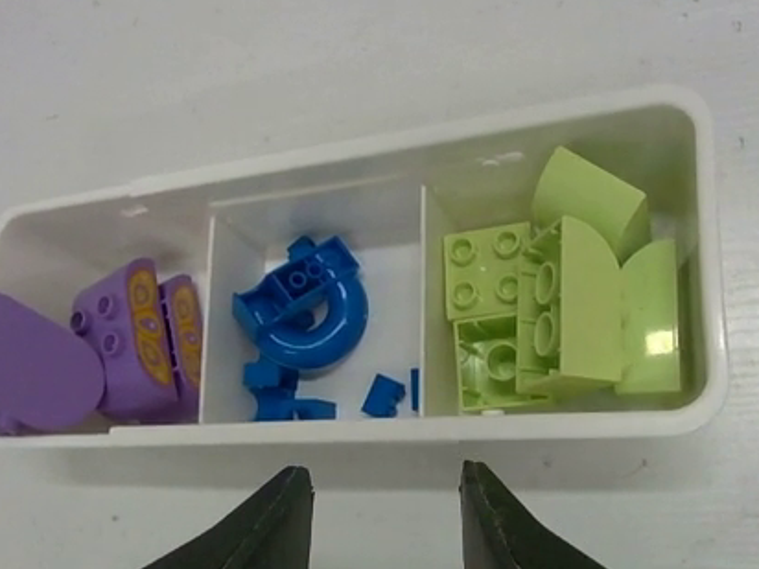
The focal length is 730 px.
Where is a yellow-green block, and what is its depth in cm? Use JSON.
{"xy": [577, 188], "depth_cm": 21.9}
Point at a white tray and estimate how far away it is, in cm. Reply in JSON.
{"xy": [393, 192], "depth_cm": 25.8}
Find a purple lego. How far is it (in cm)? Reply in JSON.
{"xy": [4, 358], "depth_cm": 26.7}
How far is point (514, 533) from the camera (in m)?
0.10
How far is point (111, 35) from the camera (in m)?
0.38
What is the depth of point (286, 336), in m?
0.28
